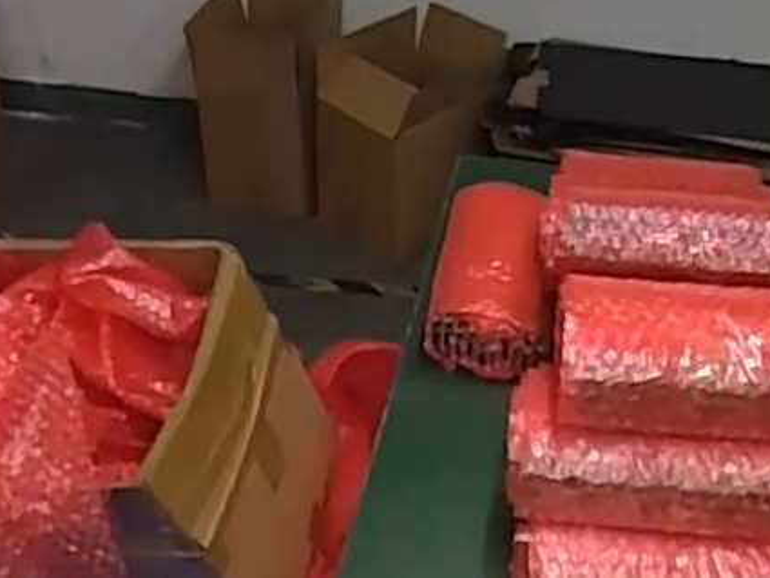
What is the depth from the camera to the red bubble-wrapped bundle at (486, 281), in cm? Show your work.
Edges: (500, 182), (482, 379)
Actual size across the line of sight: about 18.2 cm
Apparent size = sqrt((500 - 482)^2 + (379 - 182)^2) = 198 px
Focal length: about 1030 px
Distance from the camera = focal length * actual size / apparent size = 1030 * 18.2 / 198 = 94.7 cm
